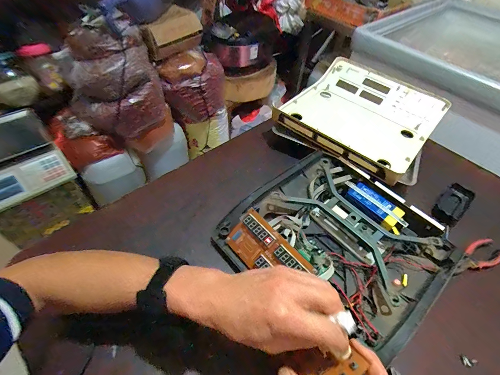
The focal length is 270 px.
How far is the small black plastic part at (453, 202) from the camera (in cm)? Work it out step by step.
Edges: (463, 186), (441, 223)
True size ~ 9.6 cm
Apparent size = sqrt((463 - 441)**2 + (223 - 186)**2) = 43 px
Depth = focal length * true size / apparent size = 270 * 9.6 / 43 = 60.3 cm
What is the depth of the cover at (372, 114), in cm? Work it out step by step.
Edges: (273, 109), (401, 179)
True size ~ 37.2 cm
Apparent size = sqrt((401 - 273)**2 + (179 - 109)**2) = 146 px
Depth = focal length * true size / apparent size = 270 * 37.2 / 146 = 68.8 cm
